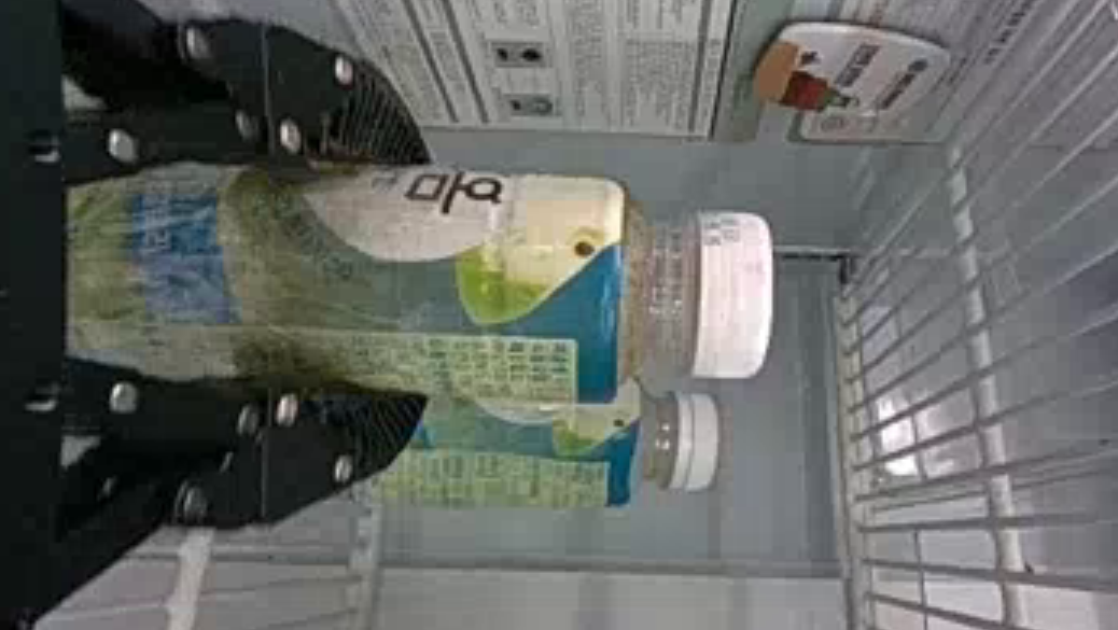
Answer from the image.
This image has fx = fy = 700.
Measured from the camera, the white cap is 150mm away.
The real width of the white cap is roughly 15mm.
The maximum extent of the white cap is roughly 37mm.
